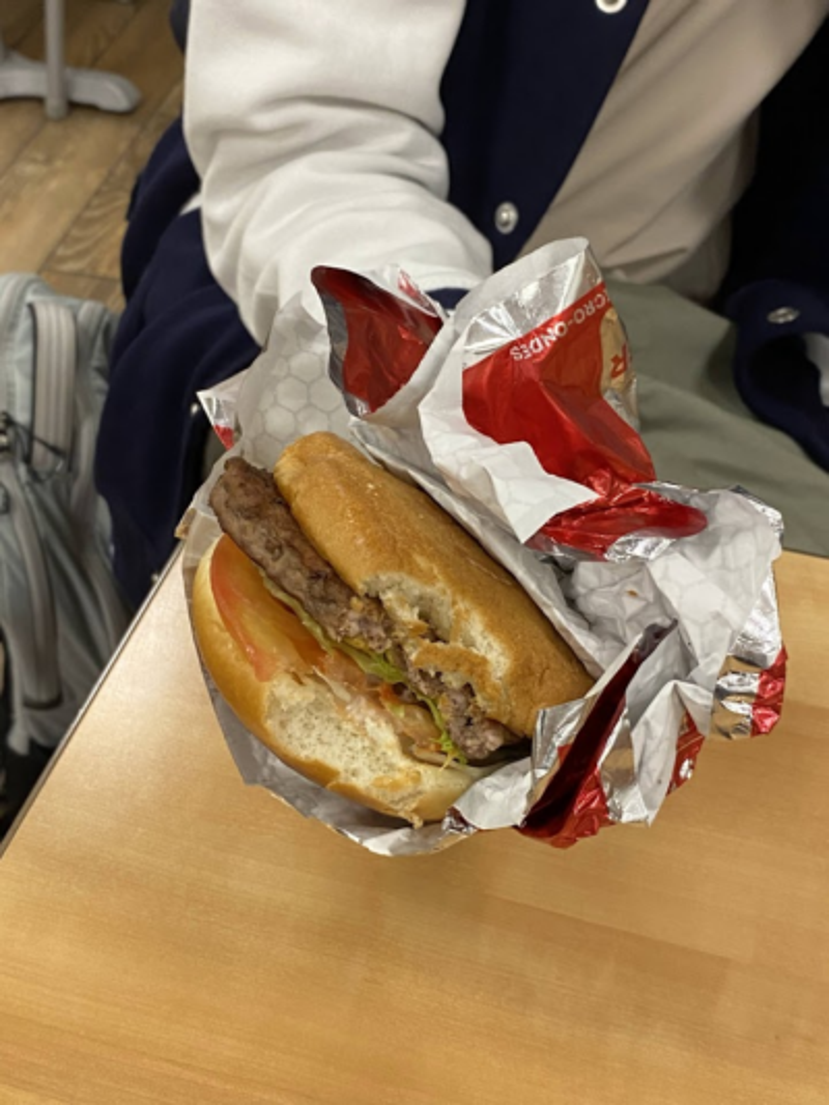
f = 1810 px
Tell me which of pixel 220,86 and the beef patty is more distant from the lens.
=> pixel 220,86
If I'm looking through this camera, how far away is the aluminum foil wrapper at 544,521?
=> about 49 cm
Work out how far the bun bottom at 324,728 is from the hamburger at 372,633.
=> about 3 cm
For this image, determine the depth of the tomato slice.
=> about 53 cm
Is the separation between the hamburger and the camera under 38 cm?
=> no
